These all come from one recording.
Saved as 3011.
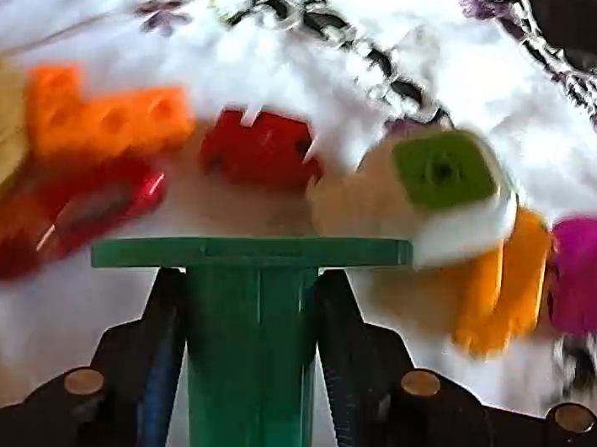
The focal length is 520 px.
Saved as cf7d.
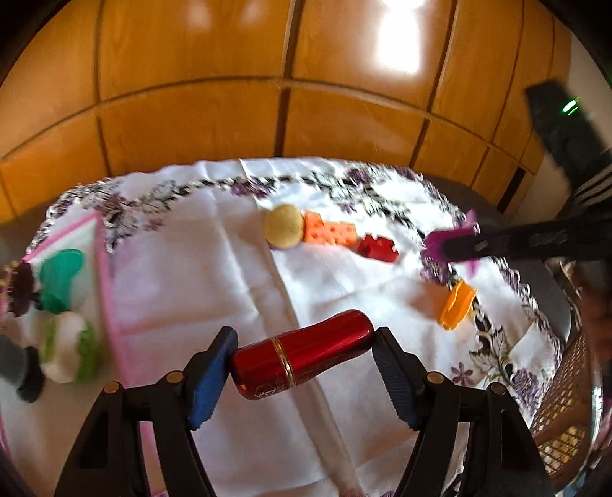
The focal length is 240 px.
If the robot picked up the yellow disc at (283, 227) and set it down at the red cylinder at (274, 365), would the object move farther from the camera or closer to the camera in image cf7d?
closer
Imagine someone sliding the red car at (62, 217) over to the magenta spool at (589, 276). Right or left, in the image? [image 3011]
right
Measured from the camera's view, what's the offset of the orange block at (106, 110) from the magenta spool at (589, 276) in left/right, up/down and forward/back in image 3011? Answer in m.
left: 0.197 m, then up: 0.068 m, then forward: 0.009 m
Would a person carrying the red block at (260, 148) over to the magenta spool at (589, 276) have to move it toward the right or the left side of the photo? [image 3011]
right
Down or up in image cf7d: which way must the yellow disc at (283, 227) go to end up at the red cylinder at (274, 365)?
down
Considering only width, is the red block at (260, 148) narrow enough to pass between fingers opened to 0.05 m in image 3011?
yep
